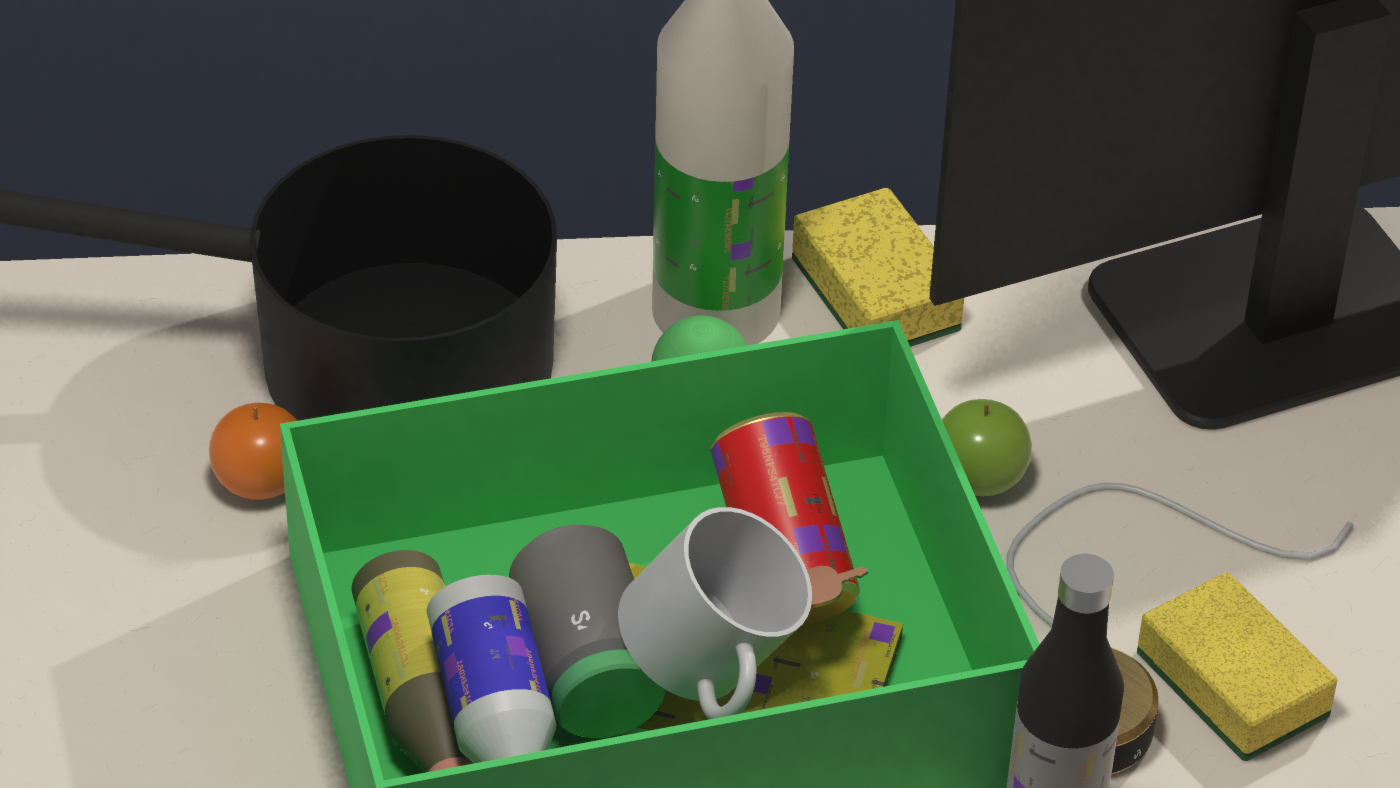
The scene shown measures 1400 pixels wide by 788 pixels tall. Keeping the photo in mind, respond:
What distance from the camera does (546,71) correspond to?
9.648 ft

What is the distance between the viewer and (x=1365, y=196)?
310.3 centimetres

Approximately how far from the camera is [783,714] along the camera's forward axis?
223.5 centimetres

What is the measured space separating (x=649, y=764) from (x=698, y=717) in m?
0.135

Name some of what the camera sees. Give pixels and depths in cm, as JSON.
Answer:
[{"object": "key", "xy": [830, 583], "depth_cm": 235.4}]

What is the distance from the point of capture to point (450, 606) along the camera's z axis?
2.302 meters

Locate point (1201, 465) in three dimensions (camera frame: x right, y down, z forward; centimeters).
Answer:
(33.1, 4.7, 255.3)

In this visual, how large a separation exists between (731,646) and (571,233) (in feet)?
2.768

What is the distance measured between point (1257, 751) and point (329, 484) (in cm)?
60.0

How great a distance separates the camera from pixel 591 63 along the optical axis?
9.642ft

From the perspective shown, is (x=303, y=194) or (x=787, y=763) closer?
(x=787, y=763)

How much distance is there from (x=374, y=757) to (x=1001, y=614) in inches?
15.54

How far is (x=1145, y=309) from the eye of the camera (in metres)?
2.644

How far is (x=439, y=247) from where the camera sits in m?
2.658

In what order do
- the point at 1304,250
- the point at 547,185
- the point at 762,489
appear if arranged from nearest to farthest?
the point at 762,489 → the point at 1304,250 → the point at 547,185

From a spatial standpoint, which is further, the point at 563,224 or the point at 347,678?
the point at 563,224

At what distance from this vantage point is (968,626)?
2.407 meters

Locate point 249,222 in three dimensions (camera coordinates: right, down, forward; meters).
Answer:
(-0.352, -0.134, 3.023)
